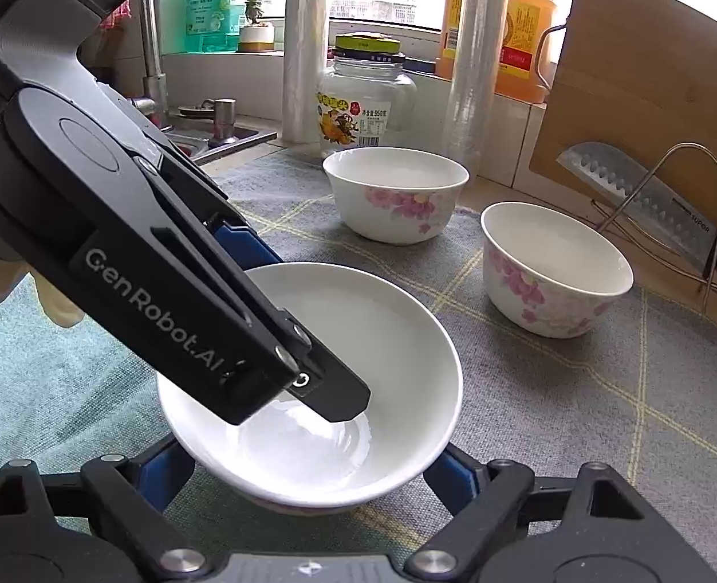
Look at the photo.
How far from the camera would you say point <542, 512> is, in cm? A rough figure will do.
8 centimeters
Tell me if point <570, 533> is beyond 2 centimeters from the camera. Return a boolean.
true
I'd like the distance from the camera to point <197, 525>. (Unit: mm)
134 millimeters
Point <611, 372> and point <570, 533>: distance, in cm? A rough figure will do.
23 centimeters
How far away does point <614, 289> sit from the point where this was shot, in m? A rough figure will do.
0.24 meters
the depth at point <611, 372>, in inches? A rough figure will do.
9 inches
